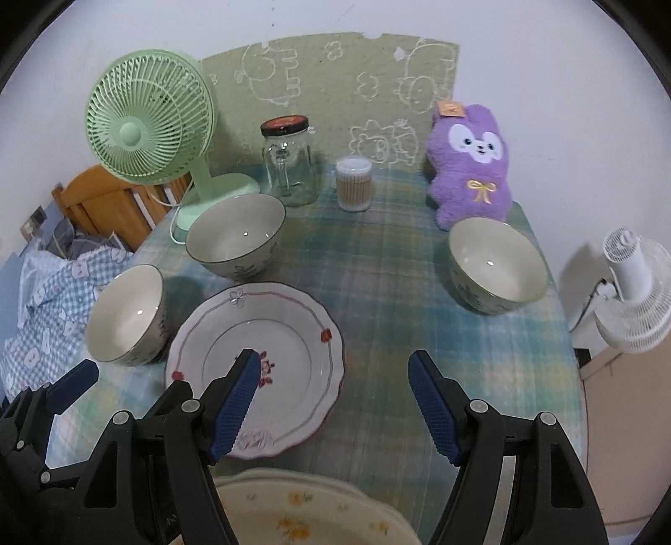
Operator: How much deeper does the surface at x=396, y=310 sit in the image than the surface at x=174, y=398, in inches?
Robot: 6.9
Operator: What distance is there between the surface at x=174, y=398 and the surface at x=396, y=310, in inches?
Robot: 9.1
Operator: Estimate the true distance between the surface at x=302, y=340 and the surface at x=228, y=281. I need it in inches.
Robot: 5.4
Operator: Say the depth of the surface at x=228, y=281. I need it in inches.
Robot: 12.4
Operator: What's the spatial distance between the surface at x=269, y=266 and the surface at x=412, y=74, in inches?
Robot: 15.0
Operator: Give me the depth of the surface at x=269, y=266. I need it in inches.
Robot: 12.9
